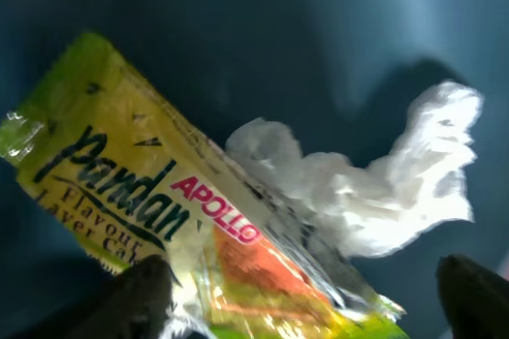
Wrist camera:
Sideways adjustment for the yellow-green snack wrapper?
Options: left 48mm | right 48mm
left 48mm

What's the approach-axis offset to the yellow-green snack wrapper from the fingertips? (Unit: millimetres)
10mm.

